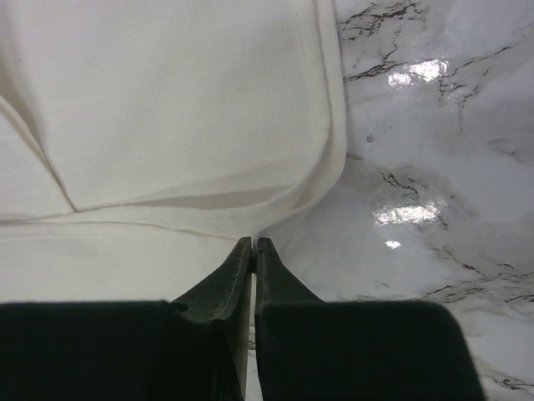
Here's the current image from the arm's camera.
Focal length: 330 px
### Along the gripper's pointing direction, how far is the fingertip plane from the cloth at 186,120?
6.2 cm.

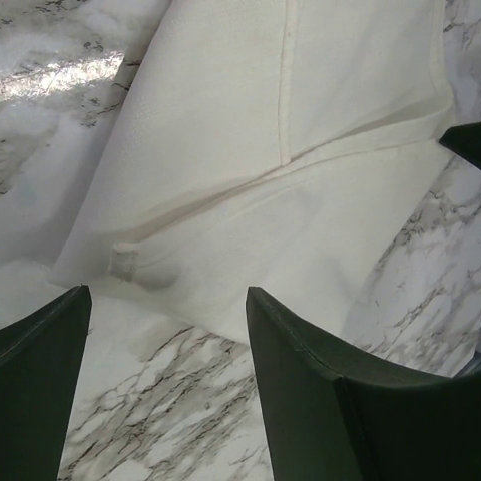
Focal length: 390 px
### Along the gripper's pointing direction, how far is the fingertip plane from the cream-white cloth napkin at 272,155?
10.5 cm.

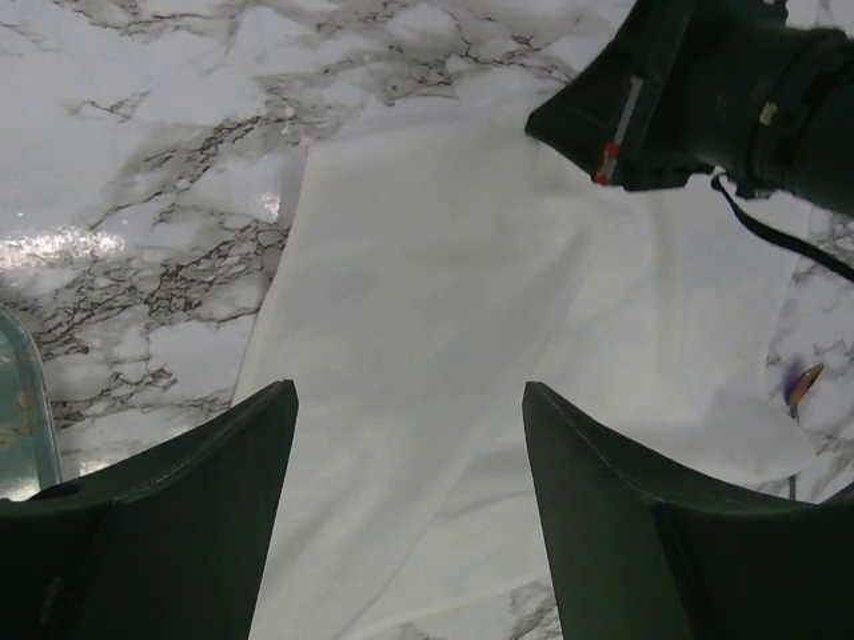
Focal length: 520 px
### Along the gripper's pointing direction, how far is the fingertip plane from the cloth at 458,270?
16.0 cm.

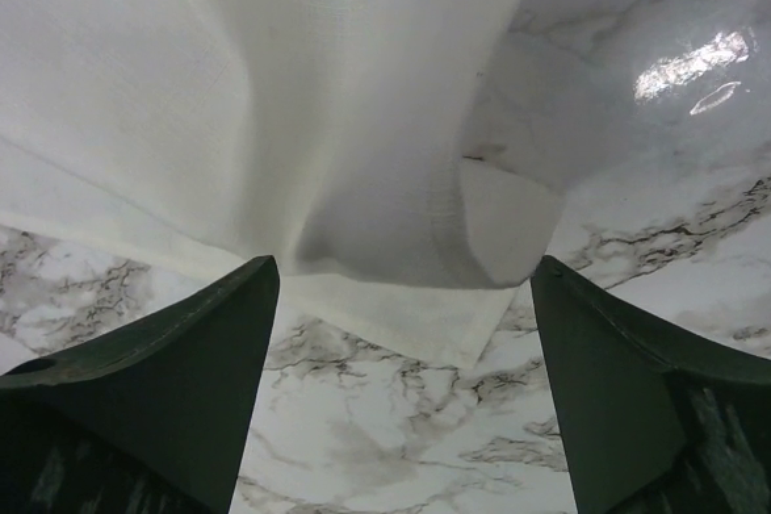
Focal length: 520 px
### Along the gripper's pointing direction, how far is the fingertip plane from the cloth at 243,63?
6.6 cm.

